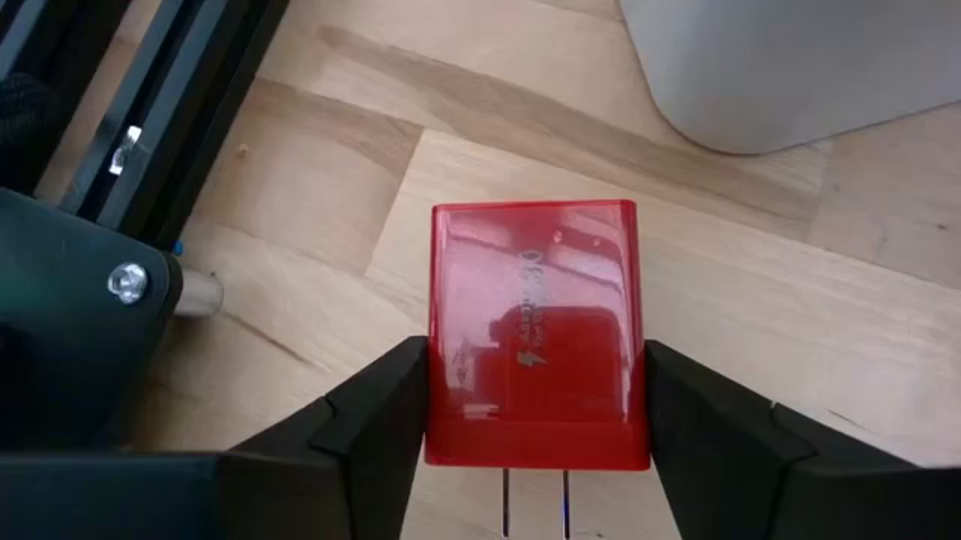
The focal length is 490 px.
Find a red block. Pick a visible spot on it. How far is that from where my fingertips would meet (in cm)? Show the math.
Where the fingertips would meet: at (530, 360), depth ~ 11.0 cm
Red block: at (535, 324), depth ~ 9.9 cm
Forward = object depth - fingertip depth = 9.9 - 11.0 = -1.1 cm
Right of the fingertips ~ 0.0 cm
Down from the fingertips ~ -0.9 cm
Straight-line distance = sqrt(forward**2 + right**2 + down**2) = sqrt((-1.1)**2 + 0.0**2 + (-0.9)**2) = 1.4 cm
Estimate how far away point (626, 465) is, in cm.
9.3
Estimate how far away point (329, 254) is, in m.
0.137
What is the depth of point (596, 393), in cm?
9.5
